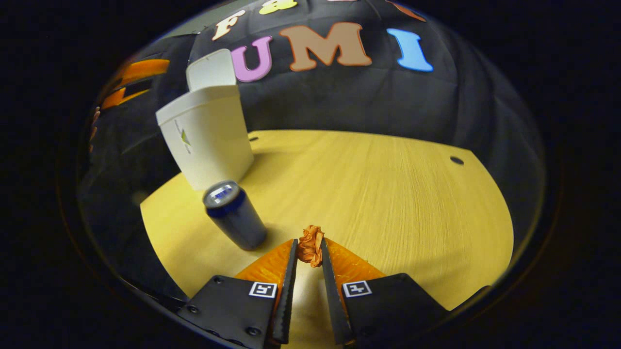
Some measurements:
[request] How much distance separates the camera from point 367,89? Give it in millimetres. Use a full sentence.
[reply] Point 367,89 has a depth from the camera of 526 mm.
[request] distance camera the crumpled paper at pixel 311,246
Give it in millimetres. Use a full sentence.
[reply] The distance between the lens and the crumpled paper at pixel 311,246 is 145 mm.
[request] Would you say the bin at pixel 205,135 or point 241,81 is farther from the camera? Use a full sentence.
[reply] Of the two, the bin at pixel 205,135 and point 241,81, the farther is point 241,81.
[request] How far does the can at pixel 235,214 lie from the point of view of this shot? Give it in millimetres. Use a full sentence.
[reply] The distance between the lens and the can at pixel 235,214 is 185 mm.
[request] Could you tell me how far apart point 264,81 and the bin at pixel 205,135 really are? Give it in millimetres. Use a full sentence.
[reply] The straight-line distance between point 264,81 and the bin at pixel 205,135 is 592 mm.
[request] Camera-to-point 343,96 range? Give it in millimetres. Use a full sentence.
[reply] From the viewpoint of this photo, point 343,96 is 585 mm away.
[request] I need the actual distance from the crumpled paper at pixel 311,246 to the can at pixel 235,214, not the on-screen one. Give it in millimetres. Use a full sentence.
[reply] Taking depth into account, the crumpled paper at pixel 311,246 and the can at pixel 235,214 are 107 mm apart.
